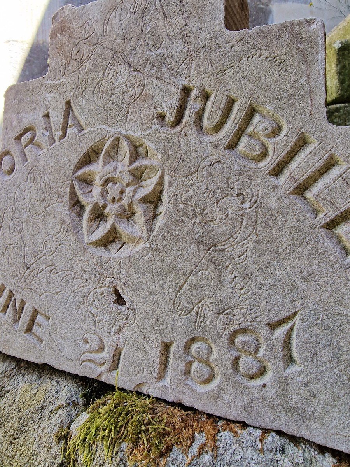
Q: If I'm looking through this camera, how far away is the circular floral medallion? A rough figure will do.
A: 606 mm.
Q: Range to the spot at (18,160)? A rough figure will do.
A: 694 mm.
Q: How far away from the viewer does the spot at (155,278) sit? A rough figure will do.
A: 577 mm.
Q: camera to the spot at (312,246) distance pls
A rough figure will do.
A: 512 mm.
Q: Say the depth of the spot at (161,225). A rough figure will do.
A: 577 mm.
